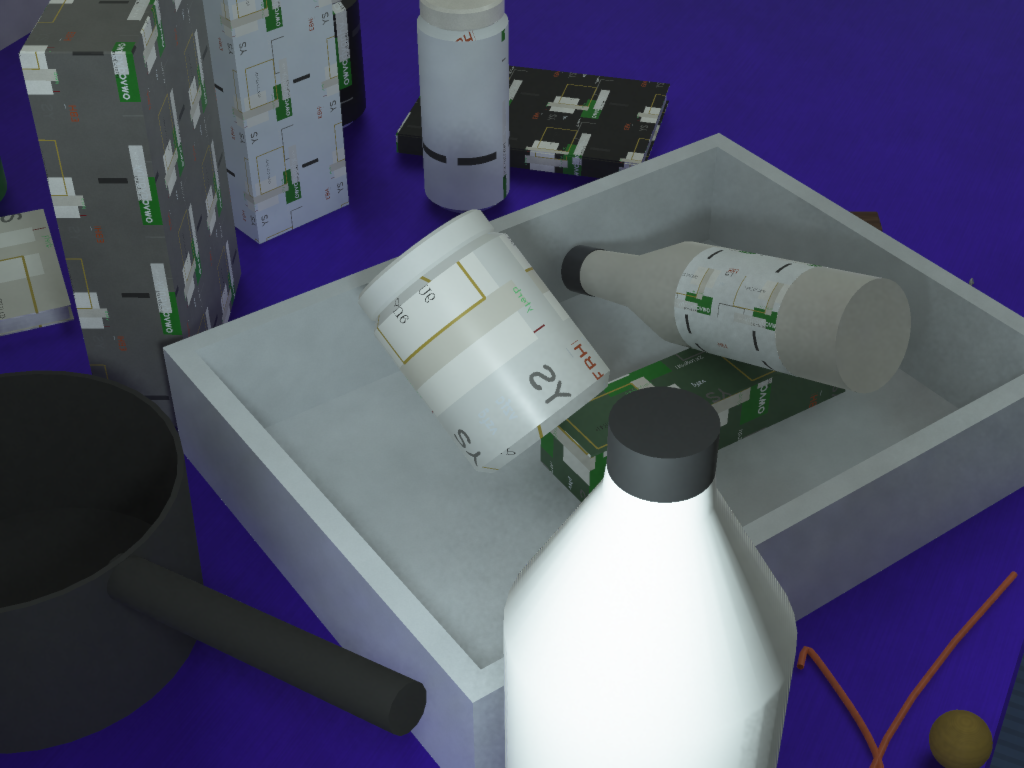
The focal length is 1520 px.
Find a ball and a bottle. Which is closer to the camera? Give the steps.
Ball: at (960, 740), depth ≈ 67.7 cm
Bottle: at (757, 309), depth ≈ 79.7 cm
Compare the depths: 67.7 < 79.7
Closer to the camera: ball
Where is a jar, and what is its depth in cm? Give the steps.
Position in the image: (482, 340)
Edge pixels: (412, 247), (550, 430)
Apparent size = √((550 - 412)² + (430 - 247)²) = 229 px
True size ≈ 11.3 cm
Depth = focal length · true size / apparent size = 1520 · 11.3 / 229 = 75.0 cm
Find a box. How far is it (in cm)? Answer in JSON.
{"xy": [135, 178], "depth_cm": 78.1}
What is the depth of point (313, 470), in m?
0.85
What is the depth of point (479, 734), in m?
0.65
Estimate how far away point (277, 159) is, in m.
1.01
